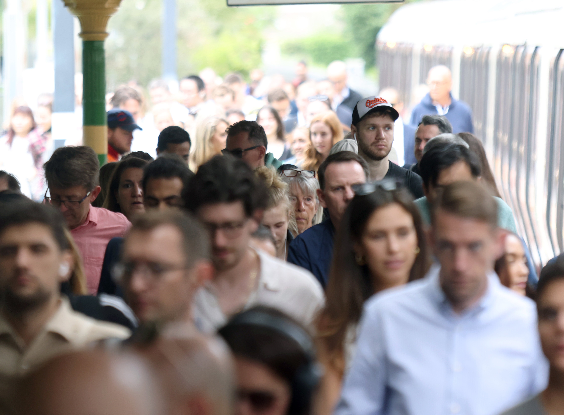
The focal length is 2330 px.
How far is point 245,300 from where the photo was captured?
292 inches

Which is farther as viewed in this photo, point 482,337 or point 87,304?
point 87,304

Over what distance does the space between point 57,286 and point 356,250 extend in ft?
3.22

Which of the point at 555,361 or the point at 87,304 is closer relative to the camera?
the point at 555,361

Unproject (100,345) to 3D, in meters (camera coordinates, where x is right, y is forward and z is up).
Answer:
(-0.37, 4.79, -0.28)

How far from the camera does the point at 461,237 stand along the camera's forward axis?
6.14m

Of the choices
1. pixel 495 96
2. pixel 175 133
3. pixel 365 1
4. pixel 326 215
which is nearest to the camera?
pixel 326 215

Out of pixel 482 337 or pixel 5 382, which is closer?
pixel 5 382

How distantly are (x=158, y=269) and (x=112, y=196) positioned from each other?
6258 mm

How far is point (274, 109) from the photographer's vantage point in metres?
23.2

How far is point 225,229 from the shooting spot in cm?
760

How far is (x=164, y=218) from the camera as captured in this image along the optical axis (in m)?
6.66

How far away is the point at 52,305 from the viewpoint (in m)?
6.77

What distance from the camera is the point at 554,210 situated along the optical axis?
72.2 ft

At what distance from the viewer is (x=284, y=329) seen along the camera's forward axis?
4.90 meters

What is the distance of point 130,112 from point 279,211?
1232 cm

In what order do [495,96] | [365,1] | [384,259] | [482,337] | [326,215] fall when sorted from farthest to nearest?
[495,96] → [365,1] → [326,215] → [384,259] → [482,337]

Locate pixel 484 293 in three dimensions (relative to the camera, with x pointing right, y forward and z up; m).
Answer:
(0.54, 6.16, -0.23)

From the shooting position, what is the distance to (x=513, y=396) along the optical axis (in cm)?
604

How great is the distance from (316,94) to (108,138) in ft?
38.3

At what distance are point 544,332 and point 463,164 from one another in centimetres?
443

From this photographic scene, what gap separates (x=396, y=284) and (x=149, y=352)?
3.02 meters

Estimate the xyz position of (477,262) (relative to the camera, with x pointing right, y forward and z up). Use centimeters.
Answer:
(51, 613, -14)
